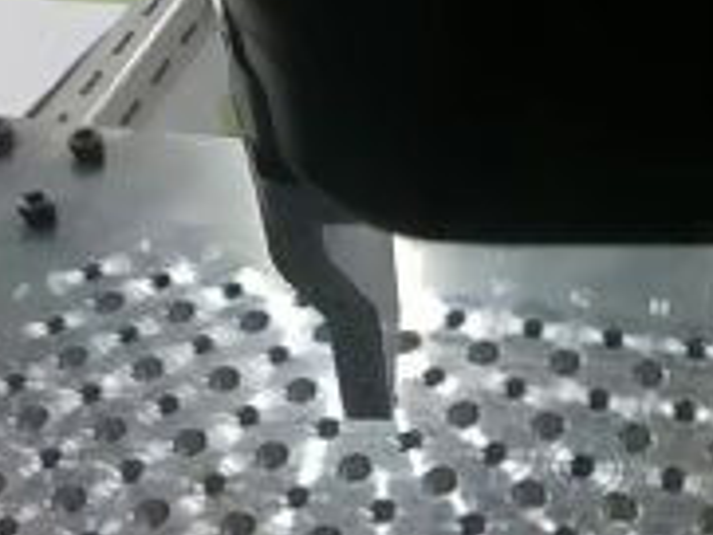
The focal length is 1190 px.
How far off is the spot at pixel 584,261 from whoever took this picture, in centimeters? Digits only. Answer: 30.4
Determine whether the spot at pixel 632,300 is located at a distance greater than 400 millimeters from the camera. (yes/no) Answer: no
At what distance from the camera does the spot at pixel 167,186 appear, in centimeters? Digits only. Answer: 35.5
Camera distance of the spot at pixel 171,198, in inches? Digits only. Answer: 13.8
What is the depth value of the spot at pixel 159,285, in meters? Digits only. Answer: 0.325
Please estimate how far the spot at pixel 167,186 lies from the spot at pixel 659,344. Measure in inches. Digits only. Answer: 6.0
